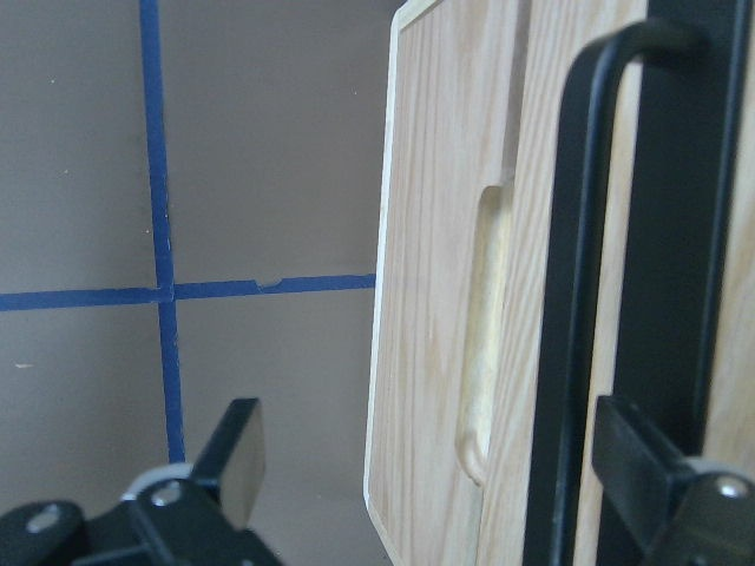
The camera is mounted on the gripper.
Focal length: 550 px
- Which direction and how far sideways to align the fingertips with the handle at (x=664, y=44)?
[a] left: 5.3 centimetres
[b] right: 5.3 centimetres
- [b]
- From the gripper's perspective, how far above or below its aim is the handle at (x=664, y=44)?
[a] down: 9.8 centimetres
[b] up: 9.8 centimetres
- [b]
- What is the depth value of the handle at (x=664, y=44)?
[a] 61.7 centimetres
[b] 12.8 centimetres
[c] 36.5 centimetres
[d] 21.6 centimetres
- [b]
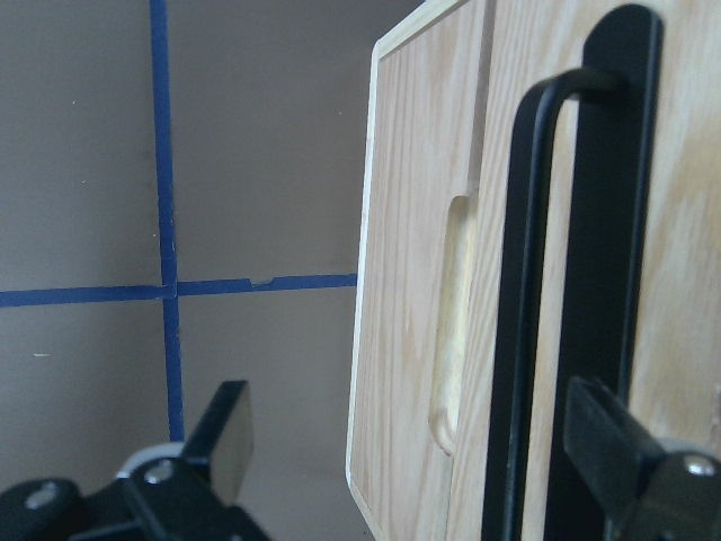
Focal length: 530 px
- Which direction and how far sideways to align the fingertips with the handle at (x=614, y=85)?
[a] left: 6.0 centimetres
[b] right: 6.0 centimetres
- [b]
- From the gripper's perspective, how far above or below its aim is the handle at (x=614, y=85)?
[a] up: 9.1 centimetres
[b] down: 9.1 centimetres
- [a]
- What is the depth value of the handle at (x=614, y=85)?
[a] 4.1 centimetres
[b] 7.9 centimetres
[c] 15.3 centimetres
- [c]
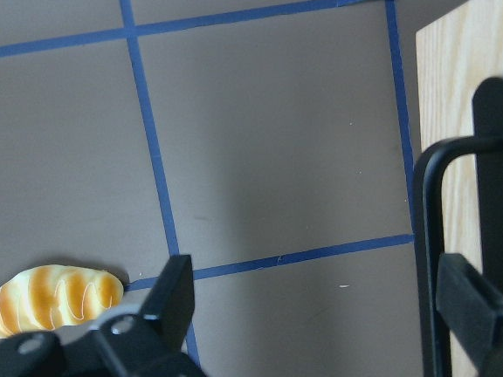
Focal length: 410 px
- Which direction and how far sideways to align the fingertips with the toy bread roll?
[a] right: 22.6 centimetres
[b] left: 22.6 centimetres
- [b]
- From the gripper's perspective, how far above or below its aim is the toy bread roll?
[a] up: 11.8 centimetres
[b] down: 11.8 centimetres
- [b]
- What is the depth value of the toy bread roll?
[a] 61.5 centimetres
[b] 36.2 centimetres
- [b]
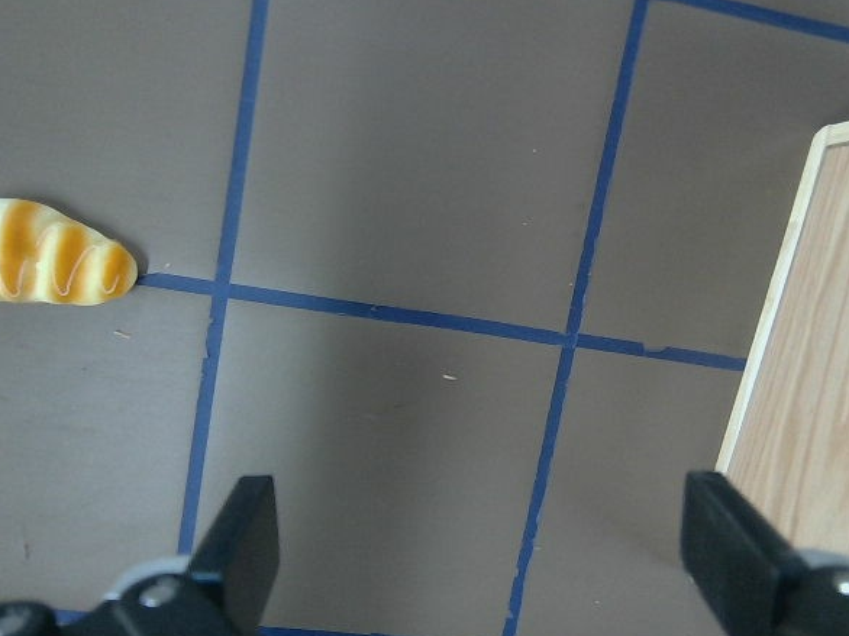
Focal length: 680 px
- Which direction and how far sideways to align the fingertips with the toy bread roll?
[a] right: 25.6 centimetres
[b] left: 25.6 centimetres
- [b]
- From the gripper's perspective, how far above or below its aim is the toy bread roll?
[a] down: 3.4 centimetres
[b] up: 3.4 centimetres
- [b]
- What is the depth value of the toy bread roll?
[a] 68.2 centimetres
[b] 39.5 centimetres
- [b]
